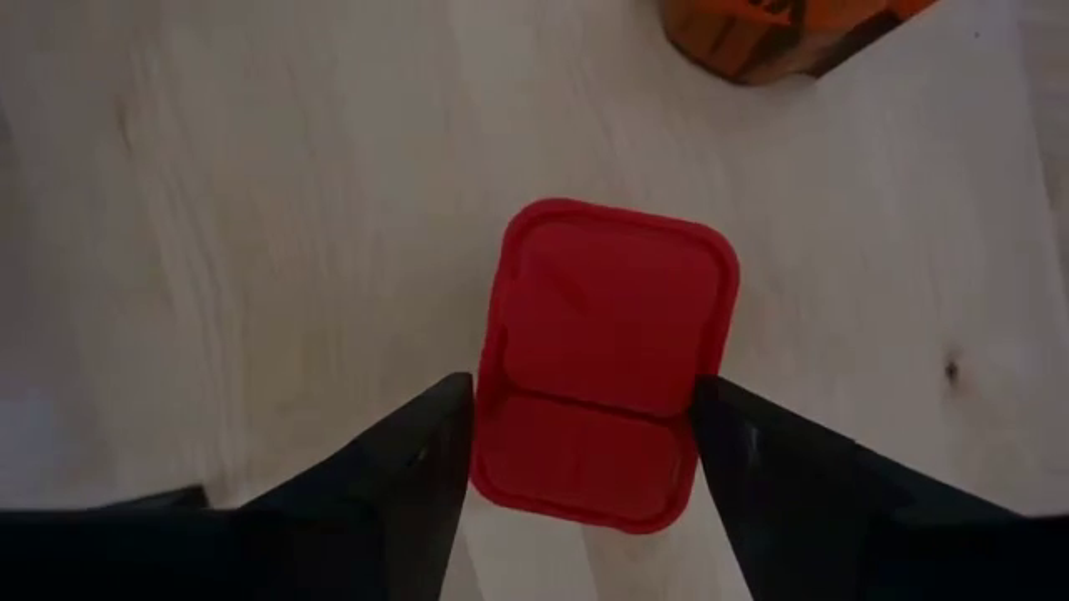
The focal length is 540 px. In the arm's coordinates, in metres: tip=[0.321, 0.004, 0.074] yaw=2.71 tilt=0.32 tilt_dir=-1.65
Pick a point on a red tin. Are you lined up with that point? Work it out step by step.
Red tin: at (605, 361)
Going straight down, the gripper lands at: (588, 400)
Error right in the image: about 0.004 m
Error up in the image: about 0.008 m
Image right, in the arm's axes = (cos(yaw), sin(yaw)) = (cos(2.71), sin(2.71)) = (-0.908, 0.418)
Image up, in the arm's axes = (-sin(yaw), cos(yaw)) = (-0.418, -0.908)
Move = error right * image right + error up * image up = 0.004 * (-0.908, 0.418) + 0.008 * (-0.418, -0.908) = (-0.007, -0.006) m
New position = tip + move = (0.321, 0.004) + (-0.007, -0.006) = (0.314, -0.002) m
Length of the move = sqrt((-0.007)^2 + (-0.006)^2) = 0.009 m
Lined up (within 0.02 m)? 0.009 < 0.02, so yes
